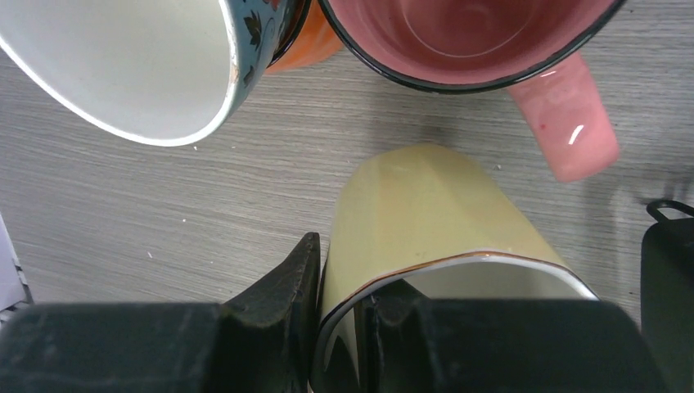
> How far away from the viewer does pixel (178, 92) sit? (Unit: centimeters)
11.9 centimeters
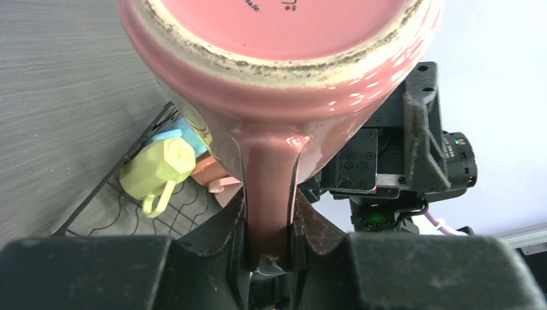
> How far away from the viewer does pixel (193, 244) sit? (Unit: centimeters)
7.2 centimeters
